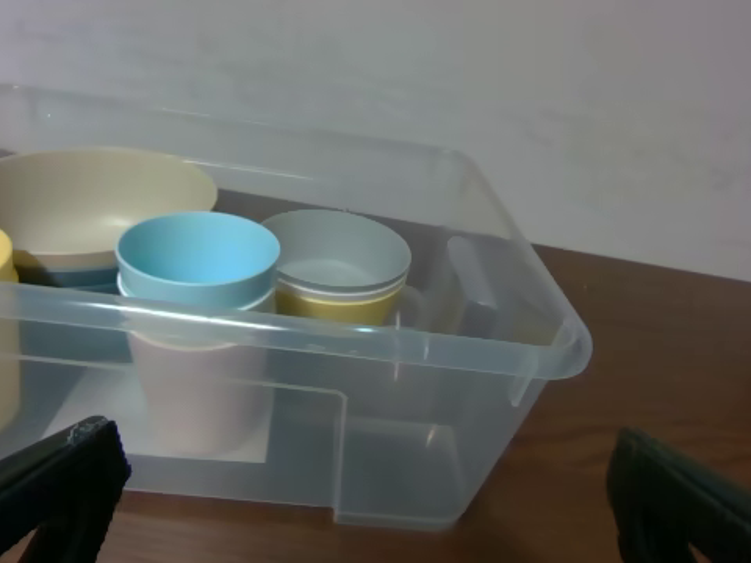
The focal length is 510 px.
- L/R offset to the blue cup at (197,257): 86 mm left
- measured depth of the blue cup at (197,257): 269 mm
